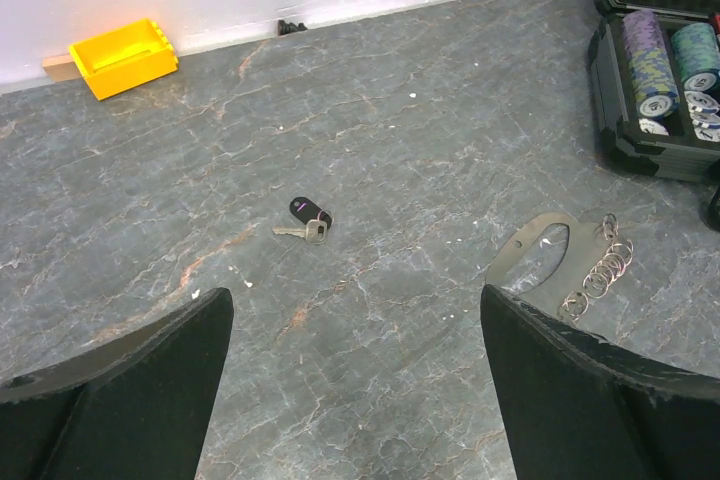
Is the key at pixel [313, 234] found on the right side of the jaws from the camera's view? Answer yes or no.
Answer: no
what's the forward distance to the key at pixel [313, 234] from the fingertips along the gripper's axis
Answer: Moving straight along its axis, the tool tip reaches the level of the key at pixel [313, 234] after 19.0 cm.
